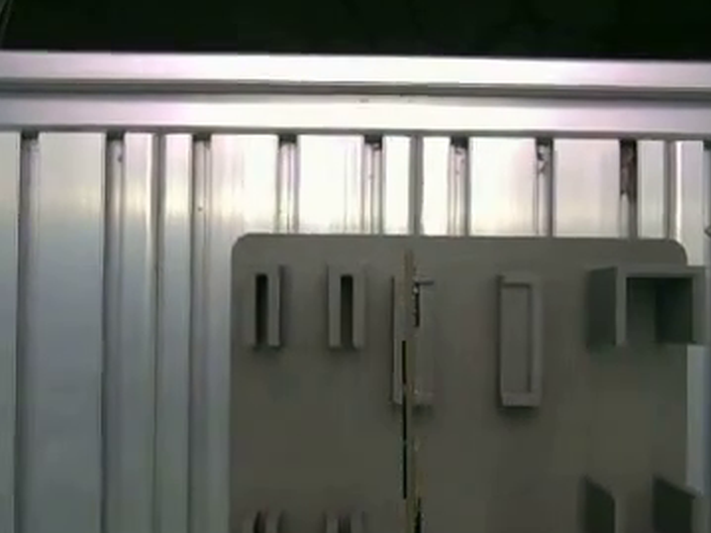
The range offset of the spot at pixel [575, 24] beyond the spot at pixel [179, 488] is 33 inches.
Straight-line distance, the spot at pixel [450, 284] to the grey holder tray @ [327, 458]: 4 inches.
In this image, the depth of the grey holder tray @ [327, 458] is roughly 14 inches.
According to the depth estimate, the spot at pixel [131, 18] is 47 inches from the camera.
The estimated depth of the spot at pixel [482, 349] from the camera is 14 inches.
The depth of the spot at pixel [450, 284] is 14 inches.
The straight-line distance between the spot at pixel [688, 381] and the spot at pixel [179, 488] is 9 inches.
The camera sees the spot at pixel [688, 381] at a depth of 14 inches.
